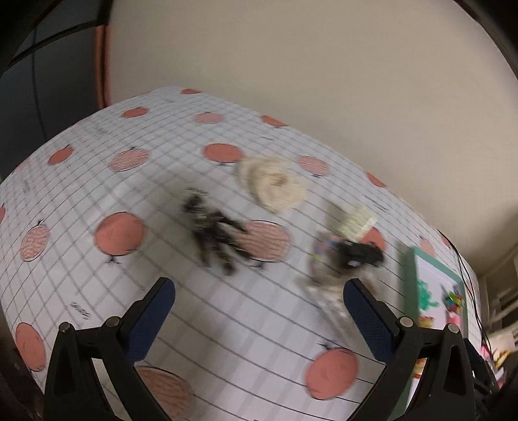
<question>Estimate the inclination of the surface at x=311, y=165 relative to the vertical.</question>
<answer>90 deg.</answer>
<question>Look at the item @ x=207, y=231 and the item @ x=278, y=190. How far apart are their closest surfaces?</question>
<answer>2.2 inches.</answer>
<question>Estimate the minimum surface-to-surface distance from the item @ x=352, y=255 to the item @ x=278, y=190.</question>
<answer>3.0 inches.</answer>
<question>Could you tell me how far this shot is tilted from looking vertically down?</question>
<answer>42 deg.</answer>
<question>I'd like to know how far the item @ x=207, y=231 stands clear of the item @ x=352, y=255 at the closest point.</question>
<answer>4.2 inches.</answer>
